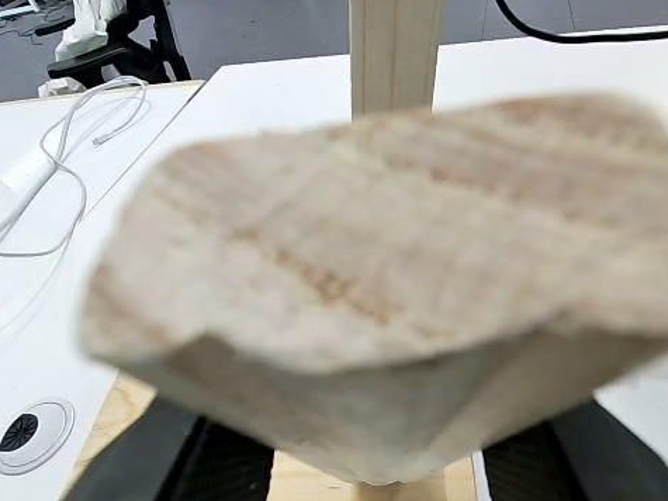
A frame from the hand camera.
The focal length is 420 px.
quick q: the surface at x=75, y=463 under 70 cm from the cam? yes
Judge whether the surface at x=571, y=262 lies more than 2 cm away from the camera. yes
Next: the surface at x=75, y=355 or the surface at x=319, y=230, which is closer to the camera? the surface at x=319, y=230
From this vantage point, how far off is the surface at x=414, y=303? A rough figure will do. 4 cm
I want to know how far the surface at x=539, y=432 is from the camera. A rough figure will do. 6 cm
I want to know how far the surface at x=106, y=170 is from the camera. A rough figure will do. 60 cm
